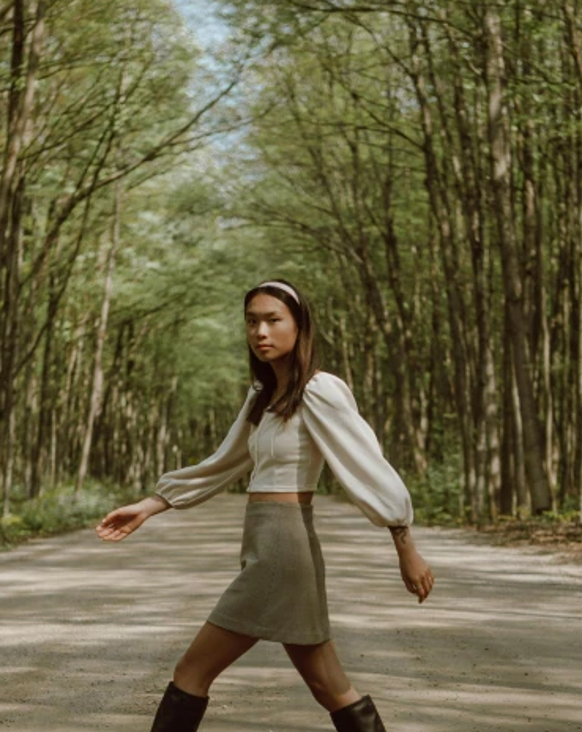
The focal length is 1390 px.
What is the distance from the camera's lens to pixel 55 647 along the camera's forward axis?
8062 mm

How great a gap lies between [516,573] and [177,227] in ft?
76.9

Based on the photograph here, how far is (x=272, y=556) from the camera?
3.95 meters

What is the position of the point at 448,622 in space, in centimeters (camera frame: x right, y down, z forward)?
(105, 170, 928)

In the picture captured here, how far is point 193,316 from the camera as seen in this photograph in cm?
4675

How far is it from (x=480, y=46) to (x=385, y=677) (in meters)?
14.3

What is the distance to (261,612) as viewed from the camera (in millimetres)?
3911

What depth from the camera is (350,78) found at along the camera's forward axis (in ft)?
98.0

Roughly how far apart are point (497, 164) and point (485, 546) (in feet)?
20.3

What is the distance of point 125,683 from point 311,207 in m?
28.1

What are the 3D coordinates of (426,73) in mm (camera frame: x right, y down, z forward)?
(2339, -5045, 24026)

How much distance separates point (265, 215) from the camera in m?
35.7

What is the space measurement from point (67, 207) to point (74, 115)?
5.39 ft

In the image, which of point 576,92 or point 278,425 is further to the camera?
point 576,92

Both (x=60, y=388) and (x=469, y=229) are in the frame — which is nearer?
(x=469, y=229)

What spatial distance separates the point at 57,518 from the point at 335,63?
34.5ft

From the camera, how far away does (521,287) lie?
2157 centimetres

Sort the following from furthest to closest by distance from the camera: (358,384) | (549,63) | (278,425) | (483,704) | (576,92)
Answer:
(358,384) → (549,63) → (576,92) → (483,704) → (278,425)

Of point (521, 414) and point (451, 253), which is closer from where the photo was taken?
point (521, 414)

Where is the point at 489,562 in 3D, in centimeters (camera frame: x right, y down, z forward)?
(208, 205, 1457)

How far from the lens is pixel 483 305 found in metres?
22.6

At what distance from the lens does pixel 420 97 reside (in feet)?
81.4

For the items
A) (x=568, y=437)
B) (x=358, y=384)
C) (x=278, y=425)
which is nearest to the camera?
(x=278, y=425)
